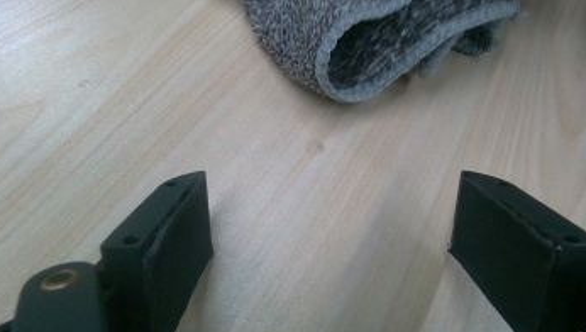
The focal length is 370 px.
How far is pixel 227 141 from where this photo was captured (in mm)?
126

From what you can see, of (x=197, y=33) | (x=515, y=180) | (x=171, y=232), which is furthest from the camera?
(x=197, y=33)

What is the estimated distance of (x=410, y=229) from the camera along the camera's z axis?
11.5 centimetres

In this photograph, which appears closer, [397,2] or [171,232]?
[171,232]

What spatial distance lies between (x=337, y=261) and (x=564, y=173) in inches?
3.68

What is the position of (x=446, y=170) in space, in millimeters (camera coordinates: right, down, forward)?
(54, 2, 129)

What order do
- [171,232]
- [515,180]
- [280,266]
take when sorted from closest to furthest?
[171,232]
[280,266]
[515,180]

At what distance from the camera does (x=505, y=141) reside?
13.8 centimetres

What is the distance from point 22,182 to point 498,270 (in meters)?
0.131

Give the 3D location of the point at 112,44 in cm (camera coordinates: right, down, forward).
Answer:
(-7.1, -4.7, 14.5)

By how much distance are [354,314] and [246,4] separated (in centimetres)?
13.1

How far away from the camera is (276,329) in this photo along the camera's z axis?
0.096m

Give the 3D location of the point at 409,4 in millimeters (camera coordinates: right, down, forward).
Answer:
(39, -55, 125)

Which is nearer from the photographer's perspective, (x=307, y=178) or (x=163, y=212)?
(x=163, y=212)

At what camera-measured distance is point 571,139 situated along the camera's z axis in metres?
0.142

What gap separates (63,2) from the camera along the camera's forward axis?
155mm

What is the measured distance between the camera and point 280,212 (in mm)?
114

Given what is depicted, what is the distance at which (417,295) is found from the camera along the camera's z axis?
0.105 meters

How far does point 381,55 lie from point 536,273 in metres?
0.087

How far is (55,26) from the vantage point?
0.147m

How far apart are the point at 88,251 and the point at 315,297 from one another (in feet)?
0.212

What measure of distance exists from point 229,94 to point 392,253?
0.263 ft

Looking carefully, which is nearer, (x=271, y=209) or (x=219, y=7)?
(x=271, y=209)
